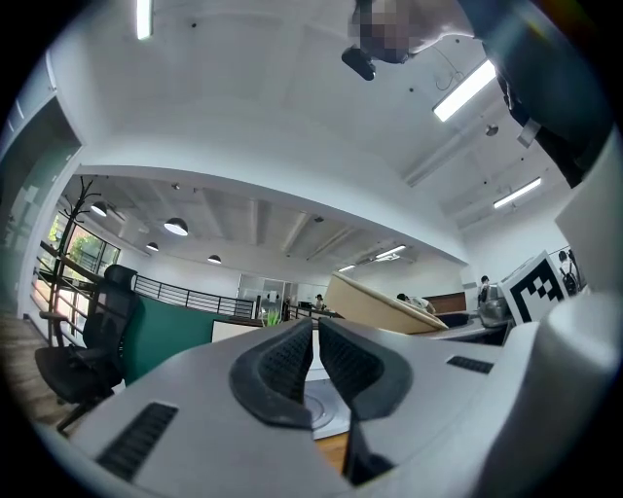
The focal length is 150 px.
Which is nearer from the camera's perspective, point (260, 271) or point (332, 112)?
point (332, 112)

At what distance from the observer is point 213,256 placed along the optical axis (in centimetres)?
450.9

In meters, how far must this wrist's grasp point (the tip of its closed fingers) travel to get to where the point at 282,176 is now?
1.492

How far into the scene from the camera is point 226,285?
504.9 centimetres

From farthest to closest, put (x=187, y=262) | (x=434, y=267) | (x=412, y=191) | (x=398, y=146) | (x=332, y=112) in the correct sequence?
(x=187, y=262), (x=434, y=267), (x=412, y=191), (x=398, y=146), (x=332, y=112)

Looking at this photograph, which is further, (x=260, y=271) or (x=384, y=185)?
(x=260, y=271)

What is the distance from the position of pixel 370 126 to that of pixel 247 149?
1808 mm

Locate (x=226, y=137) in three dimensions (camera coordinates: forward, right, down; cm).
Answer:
(128.8, -96.1, -122.5)

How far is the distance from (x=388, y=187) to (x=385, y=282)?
4.199 meters

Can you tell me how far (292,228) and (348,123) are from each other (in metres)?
3.439

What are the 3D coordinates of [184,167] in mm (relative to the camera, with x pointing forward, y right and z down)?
(1018, -1190, -738)

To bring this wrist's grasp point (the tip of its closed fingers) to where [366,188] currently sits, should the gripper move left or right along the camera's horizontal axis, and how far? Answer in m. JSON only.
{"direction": "right", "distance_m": 0.707}

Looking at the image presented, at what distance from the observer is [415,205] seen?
2.211 m

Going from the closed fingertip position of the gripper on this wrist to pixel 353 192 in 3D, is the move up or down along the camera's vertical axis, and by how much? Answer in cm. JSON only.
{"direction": "up", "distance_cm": 70.8}

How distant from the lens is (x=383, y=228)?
1.708 metres

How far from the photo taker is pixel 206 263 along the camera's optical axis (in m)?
4.929

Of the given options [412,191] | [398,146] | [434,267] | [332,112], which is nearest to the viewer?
[332,112]

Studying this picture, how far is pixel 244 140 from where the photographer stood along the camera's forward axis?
136.1cm

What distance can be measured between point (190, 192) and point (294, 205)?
348.4 cm

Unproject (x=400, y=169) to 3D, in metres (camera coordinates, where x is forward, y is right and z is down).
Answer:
(2.348, 1.667, -1.453)

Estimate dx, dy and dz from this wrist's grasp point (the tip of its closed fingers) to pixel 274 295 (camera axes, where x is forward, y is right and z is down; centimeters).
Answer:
(568.2, -157.5, 195.7)

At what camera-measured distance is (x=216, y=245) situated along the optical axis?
518.6cm

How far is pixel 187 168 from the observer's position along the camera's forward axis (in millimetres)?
1026

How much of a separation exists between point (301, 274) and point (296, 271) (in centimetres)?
24.7

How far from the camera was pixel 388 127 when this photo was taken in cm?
173.4

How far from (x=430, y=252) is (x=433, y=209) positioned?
3.345 ft

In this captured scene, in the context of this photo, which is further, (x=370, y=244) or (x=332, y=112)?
(x=370, y=244)
